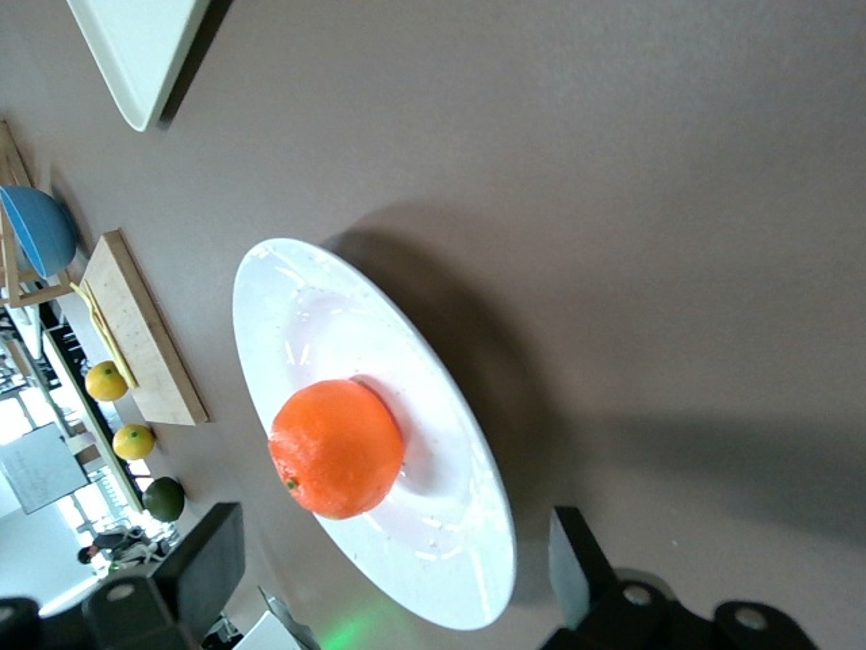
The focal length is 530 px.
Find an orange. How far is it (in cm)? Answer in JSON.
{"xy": [334, 440], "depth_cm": 25.5}
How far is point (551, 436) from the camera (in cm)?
20.9
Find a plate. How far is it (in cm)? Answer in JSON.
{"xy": [314, 321], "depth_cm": 29.3}
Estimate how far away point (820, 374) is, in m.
0.132
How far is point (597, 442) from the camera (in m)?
0.194
